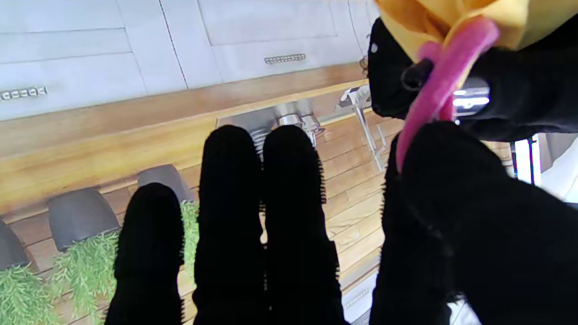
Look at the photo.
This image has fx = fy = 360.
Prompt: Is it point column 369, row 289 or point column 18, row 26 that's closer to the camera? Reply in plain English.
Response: In this photo, of point column 369, row 289 and point column 18, row 26, the one closer to the camera is point column 18, row 26.

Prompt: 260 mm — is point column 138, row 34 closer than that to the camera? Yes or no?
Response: No

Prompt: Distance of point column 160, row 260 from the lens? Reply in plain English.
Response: From the lens, point column 160, row 260 is about 111 mm away.

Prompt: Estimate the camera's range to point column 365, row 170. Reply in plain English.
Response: The depth of point column 365, row 170 is 613 mm.

